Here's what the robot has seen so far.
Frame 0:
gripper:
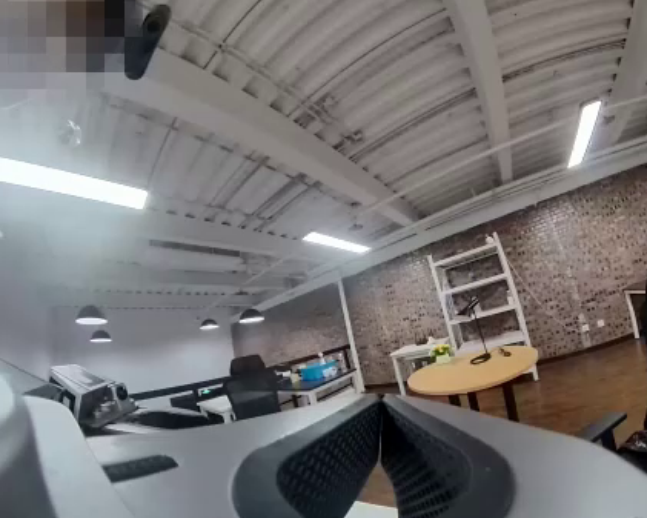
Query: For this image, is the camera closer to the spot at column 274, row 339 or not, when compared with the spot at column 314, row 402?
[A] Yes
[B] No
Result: [B] No
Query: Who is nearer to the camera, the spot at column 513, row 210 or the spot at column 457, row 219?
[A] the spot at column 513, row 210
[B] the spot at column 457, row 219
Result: [A] the spot at column 513, row 210
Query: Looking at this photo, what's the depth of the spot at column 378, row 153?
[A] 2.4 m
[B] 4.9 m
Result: [A] 2.4 m
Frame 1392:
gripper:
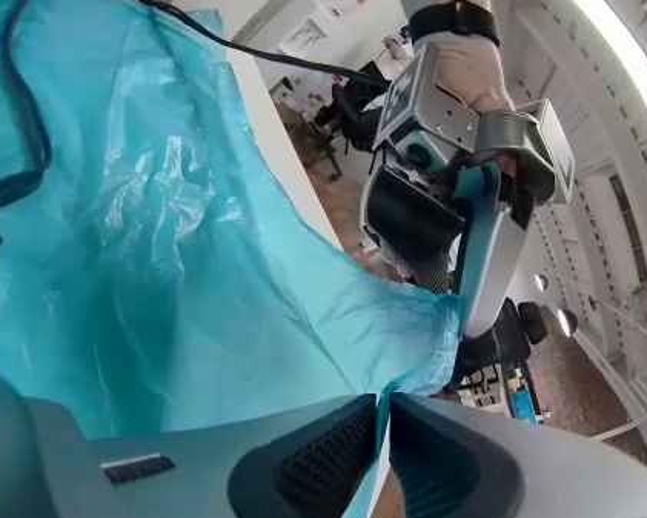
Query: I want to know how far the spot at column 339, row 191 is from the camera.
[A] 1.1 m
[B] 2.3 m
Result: [B] 2.3 m
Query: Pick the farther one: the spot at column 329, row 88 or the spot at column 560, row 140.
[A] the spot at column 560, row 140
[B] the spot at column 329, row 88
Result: [B] the spot at column 329, row 88
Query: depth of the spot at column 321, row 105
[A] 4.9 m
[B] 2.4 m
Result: [B] 2.4 m
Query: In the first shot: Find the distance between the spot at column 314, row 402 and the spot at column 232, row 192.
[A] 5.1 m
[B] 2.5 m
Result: [B] 2.5 m
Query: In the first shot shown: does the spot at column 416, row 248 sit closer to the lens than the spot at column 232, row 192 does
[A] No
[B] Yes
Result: [A] No
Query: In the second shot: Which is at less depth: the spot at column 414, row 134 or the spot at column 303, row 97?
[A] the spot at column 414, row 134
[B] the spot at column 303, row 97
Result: [A] the spot at column 414, row 134
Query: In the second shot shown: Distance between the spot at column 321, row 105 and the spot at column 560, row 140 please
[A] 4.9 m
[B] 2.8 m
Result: [B] 2.8 m
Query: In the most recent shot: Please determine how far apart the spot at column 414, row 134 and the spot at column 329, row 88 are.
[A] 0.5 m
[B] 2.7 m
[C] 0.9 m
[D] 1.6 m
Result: [B] 2.7 m
